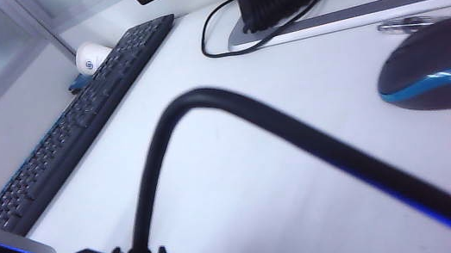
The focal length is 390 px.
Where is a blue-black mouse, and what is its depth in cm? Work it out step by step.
Position in the image: (415, 75)
Edge pixels: (414, 33), (414, 108)
Span in the image = 108 - 33 = 75 px
True span ~ 4.8 cm
Depth = focal length * true span / span in the image = 390 * 4.8 / 75 = 25.0 cm
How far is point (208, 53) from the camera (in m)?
0.494
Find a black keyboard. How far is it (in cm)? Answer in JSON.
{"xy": [13, 212], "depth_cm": 50.2}
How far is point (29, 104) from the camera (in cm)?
87.8
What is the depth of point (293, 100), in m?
0.334
